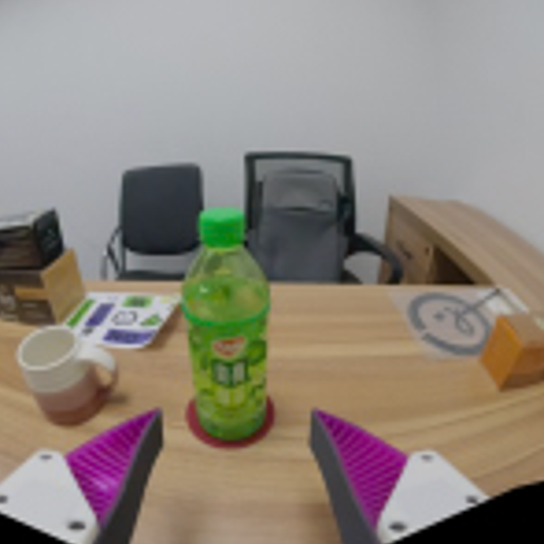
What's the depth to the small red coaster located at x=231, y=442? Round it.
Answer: 26 cm.
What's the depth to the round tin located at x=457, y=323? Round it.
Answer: 44 cm.
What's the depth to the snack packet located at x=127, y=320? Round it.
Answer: 43 cm.
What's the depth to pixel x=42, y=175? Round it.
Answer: 136 cm.
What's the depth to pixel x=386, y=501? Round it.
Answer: 7 cm.
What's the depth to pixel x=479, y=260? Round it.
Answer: 67 cm.
